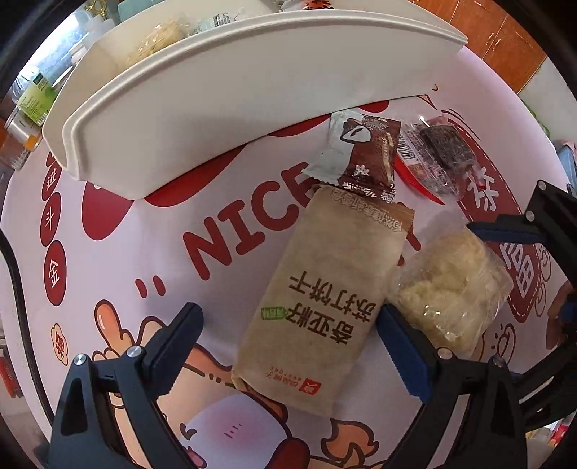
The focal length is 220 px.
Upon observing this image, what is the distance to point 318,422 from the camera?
3.86 inches

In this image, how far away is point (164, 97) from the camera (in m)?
0.07

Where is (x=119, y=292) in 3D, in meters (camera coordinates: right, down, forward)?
(-0.113, 0.032, 0.116)

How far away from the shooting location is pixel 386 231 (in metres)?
0.11

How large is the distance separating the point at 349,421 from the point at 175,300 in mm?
127

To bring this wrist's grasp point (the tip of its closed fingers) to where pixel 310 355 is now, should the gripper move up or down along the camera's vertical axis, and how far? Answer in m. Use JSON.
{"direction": "down", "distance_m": 0.018}

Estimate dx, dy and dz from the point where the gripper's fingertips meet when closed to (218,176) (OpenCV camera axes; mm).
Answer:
(-44, -78, 2)

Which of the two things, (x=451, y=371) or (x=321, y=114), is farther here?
(x=321, y=114)

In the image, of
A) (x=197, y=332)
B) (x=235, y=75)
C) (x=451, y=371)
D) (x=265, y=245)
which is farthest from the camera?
(x=265, y=245)

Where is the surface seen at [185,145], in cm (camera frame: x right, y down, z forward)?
(-5.7, -5.5, 10.5)

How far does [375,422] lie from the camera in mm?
96

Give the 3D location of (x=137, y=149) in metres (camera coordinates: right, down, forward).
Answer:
(-0.075, -0.048, 0.086)

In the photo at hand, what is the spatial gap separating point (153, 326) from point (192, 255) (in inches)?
2.06

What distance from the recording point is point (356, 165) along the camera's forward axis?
0.11 m

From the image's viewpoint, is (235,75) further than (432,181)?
No

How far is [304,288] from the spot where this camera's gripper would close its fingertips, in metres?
0.03

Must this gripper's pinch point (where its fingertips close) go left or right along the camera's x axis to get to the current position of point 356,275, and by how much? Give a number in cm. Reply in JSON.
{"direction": "right", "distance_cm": 3.4}

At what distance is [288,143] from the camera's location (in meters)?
0.14

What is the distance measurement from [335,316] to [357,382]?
0.154ft

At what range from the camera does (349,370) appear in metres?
0.10

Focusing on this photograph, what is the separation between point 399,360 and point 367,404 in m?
0.05

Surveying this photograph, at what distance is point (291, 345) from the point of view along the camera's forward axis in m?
0.10

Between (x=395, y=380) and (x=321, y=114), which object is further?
(x=321, y=114)

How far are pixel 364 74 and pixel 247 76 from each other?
80mm

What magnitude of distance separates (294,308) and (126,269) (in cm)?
11.3

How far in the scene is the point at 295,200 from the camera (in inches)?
5.04

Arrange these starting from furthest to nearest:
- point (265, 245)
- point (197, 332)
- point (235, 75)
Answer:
point (265, 245)
point (197, 332)
point (235, 75)
